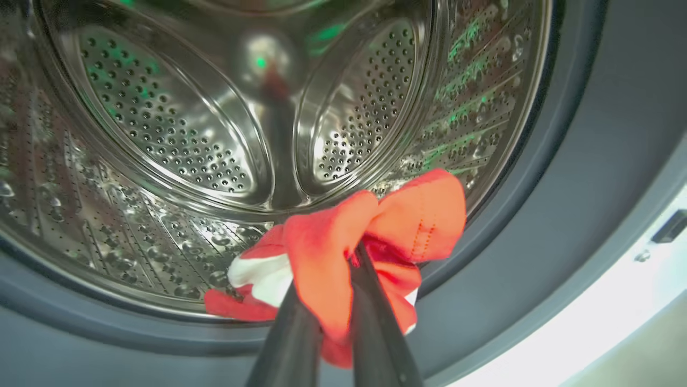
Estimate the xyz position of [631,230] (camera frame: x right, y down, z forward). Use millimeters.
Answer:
(114, 17, 97)

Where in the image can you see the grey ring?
(563,214)

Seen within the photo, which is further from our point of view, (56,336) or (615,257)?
(56,336)

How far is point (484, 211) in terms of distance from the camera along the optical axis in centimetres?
16.8

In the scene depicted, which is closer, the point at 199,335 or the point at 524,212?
the point at 524,212

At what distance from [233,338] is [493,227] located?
0.205m

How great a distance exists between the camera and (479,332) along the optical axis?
14.8 centimetres

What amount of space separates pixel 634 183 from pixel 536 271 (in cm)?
5.8

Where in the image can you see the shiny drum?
(161, 123)

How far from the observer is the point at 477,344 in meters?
0.147

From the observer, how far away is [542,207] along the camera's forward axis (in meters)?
0.134

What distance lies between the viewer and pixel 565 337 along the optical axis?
0.449ft

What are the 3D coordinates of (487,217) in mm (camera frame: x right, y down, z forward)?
(93, 19, 165)

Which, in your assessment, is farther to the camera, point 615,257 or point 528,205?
point 528,205

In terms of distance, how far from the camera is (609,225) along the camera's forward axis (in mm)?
104

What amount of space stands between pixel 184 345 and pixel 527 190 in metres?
0.249

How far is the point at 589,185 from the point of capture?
114mm

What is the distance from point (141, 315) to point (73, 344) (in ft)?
0.155

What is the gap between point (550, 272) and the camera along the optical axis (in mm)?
125
